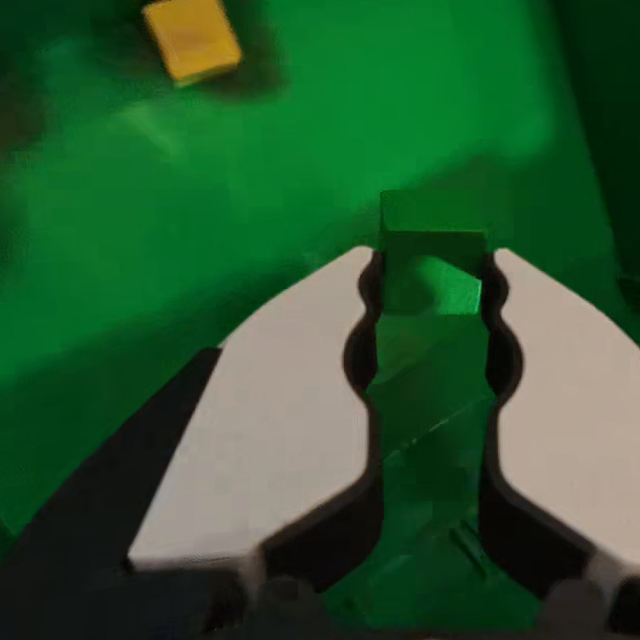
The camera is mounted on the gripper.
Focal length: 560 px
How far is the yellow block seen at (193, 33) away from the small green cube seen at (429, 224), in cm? 9.2 cm.
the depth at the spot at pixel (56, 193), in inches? 7.6 in.
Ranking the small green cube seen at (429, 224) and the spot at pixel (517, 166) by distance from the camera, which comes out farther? The spot at pixel (517, 166).
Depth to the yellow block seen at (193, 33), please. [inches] 6.6 in.
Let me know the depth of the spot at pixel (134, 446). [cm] 8.5 cm.
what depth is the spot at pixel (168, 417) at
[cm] 8.9 cm.
